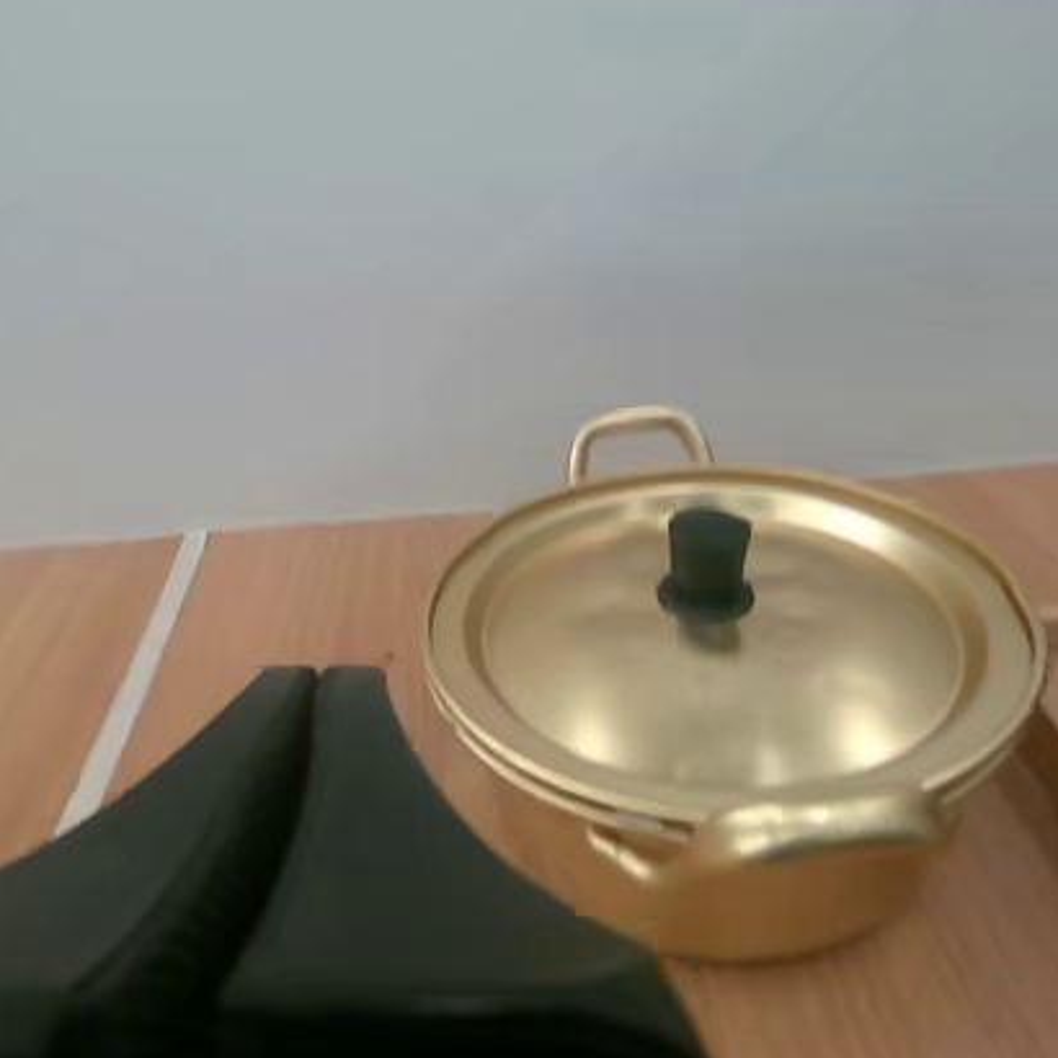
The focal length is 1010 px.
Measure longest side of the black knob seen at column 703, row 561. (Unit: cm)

3.2 centimetres.

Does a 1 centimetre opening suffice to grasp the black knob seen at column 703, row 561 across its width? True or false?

False.

